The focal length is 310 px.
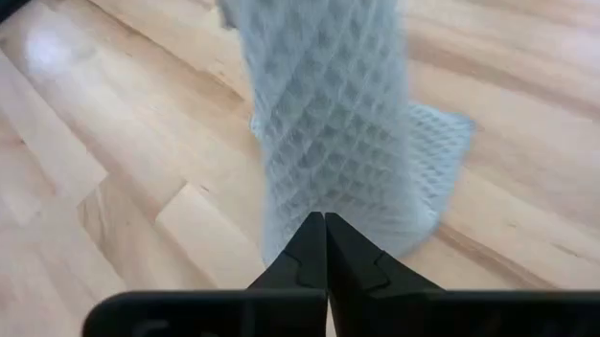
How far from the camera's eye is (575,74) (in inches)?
9.22

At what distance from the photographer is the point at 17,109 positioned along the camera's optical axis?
1.243 feet

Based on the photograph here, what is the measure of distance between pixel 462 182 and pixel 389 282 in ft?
0.61

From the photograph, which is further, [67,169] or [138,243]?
[67,169]

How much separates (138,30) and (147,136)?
0.573 feet

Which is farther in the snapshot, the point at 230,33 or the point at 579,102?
the point at 230,33

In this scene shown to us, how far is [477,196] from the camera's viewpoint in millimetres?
212

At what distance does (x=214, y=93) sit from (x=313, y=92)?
0.734 feet

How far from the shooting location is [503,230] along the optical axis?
19.9cm

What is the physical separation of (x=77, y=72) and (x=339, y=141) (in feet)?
1.33

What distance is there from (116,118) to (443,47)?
1.087 ft

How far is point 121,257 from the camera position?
256 mm

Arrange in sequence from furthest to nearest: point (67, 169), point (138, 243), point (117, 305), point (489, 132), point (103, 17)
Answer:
point (103, 17) > point (67, 169) > point (138, 243) > point (489, 132) > point (117, 305)

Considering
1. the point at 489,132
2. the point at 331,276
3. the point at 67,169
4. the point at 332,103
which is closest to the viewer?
the point at 331,276

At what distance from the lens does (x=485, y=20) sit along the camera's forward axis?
27.5cm

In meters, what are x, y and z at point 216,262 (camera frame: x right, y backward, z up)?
(-0.063, -0.235, -0.071)

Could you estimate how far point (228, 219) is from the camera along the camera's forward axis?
248mm

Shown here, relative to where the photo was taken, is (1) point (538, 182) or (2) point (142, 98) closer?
(1) point (538, 182)

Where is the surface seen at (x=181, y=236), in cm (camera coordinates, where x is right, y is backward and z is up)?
(-9.6, -25.1, -5.5)

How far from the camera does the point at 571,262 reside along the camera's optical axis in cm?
18.3

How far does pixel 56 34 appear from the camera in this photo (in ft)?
1.42

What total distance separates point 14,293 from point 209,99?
24.0 centimetres

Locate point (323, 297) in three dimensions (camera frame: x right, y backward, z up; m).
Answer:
(0.003, -0.037, -0.015)
